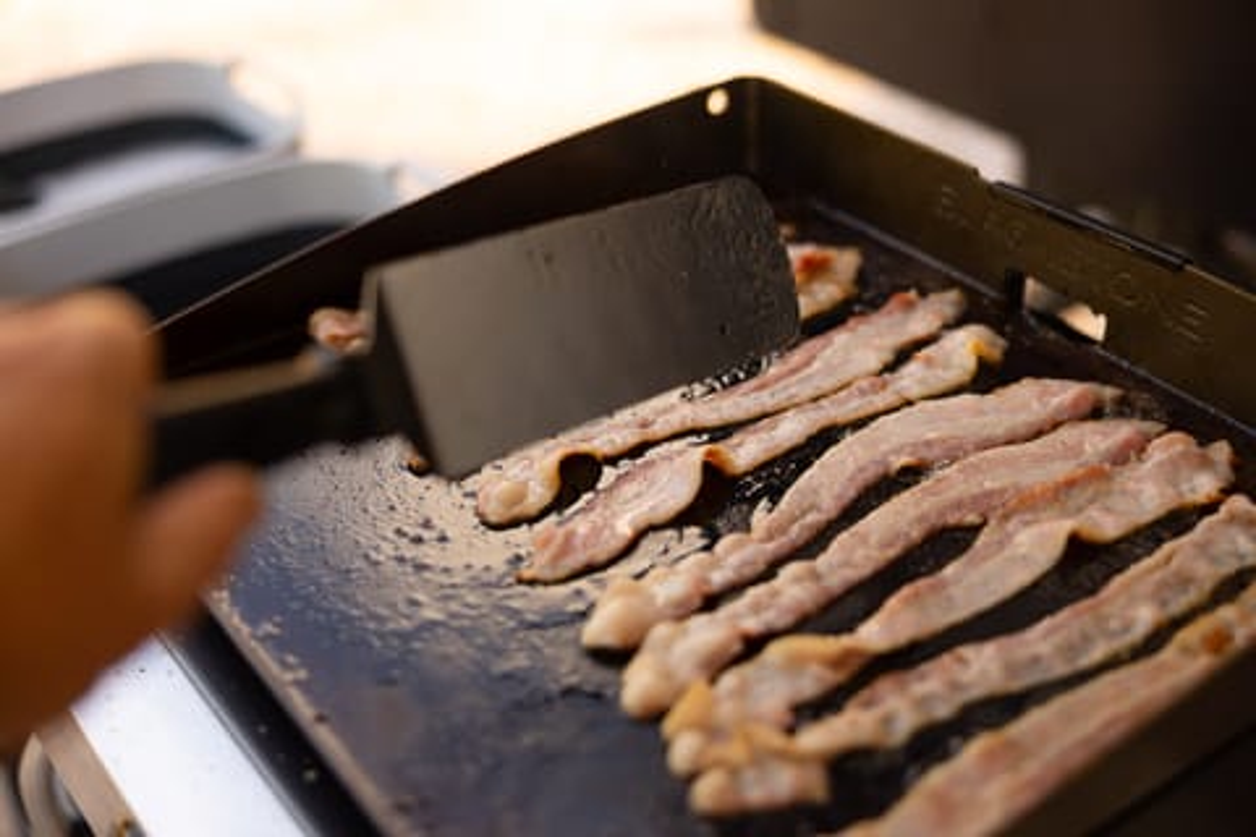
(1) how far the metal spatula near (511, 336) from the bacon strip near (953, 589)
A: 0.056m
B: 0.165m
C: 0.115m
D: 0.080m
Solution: B: 0.165m
